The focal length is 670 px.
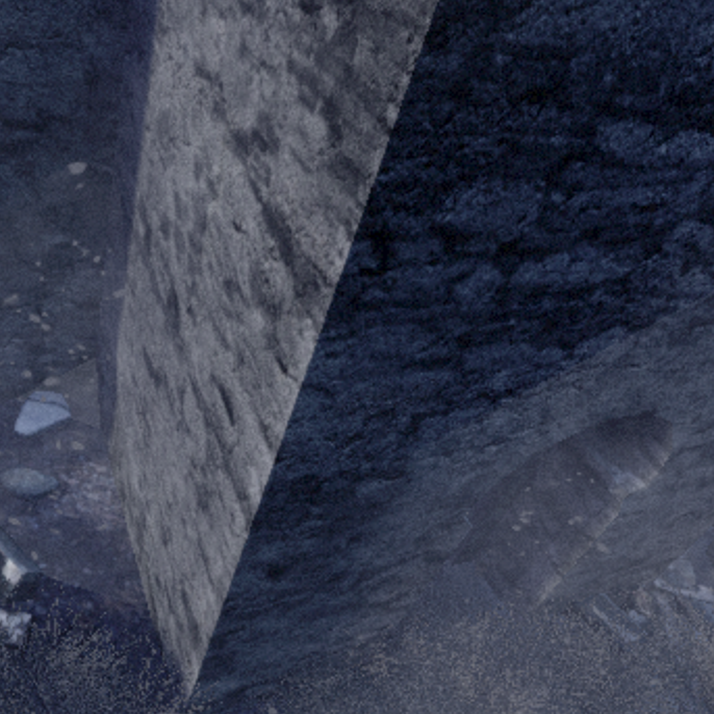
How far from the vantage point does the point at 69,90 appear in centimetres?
342

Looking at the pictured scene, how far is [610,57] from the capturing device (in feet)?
5.48

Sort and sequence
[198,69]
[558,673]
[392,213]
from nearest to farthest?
[392,213]
[198,69]
[558,673]

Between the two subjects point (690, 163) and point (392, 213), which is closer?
point (392, 213)

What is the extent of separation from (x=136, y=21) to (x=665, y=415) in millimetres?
3070

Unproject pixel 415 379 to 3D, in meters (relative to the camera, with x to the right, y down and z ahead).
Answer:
(0.17, 0.08, 2.14)

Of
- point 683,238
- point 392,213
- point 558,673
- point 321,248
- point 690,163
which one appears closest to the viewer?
point 392,213

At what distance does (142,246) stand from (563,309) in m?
2.09

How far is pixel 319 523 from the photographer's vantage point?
2.46m

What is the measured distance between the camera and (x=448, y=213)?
5.74 ft

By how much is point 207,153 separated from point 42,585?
2.54 meters

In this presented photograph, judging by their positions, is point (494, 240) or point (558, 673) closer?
point (494, 240)

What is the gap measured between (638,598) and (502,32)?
4284 millimetres

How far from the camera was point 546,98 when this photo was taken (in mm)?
1660

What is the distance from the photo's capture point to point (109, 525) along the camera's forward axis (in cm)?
390

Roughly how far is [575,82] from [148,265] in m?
2.20

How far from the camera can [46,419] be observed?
4307mm

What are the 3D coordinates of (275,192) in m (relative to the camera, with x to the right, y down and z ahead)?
(-0.25, -0.49, 2.01)

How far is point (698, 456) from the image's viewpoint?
364 cm

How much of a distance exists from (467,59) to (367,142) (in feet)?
0.88

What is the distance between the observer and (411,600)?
3.31 metres

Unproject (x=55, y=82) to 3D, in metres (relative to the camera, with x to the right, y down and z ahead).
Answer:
(-1.58, -1.42, 3.36)

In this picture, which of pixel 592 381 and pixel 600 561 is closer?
pixel 592 381
